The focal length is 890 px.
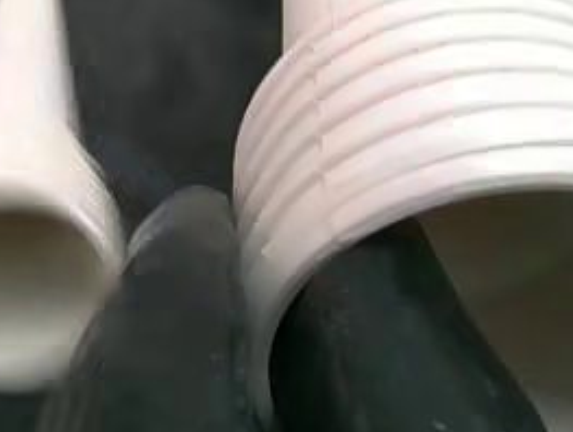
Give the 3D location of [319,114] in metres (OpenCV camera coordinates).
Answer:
(0.003, -0.009, 0.074)

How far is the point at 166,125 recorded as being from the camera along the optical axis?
0.29m

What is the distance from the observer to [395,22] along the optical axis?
0.247ft

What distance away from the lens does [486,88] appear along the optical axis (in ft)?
0.23

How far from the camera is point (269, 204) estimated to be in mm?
75

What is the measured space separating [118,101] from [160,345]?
0.24 metres

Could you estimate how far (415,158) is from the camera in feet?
0.22

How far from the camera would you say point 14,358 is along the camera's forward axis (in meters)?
0.17

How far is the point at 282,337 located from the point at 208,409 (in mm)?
13

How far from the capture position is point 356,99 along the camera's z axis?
72 mm

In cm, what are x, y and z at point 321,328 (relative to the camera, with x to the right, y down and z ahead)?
(0.2, 0.8, 6.6)

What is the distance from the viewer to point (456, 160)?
0.07m

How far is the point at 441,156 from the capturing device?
66 millimetres

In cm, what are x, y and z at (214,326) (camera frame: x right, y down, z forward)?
(-0.5, 0.8, 6.3)
